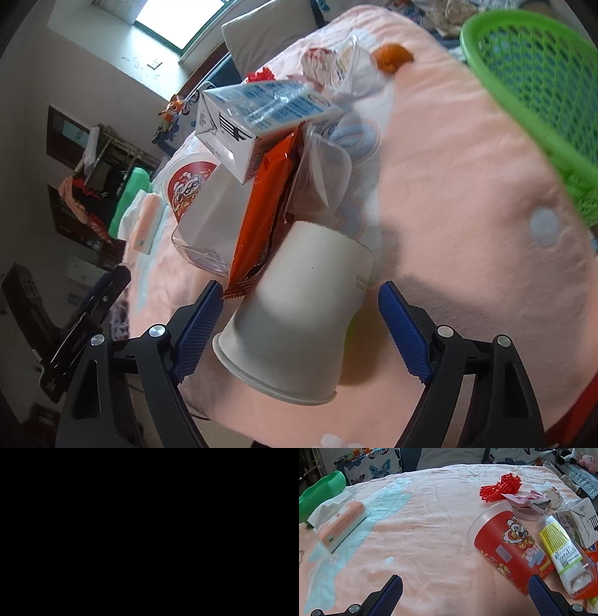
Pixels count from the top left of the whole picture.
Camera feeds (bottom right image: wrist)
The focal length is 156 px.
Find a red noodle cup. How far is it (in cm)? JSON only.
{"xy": [511, 547], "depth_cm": 18.5}
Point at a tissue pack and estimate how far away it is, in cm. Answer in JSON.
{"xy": [341, 524], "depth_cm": 29.4}
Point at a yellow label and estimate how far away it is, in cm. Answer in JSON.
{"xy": [564, 554], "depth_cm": 16.5}
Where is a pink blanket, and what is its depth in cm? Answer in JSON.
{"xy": [426, 557], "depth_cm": 26.0}
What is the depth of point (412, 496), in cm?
42.0
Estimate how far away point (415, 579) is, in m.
0.228
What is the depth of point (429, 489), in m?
0.442
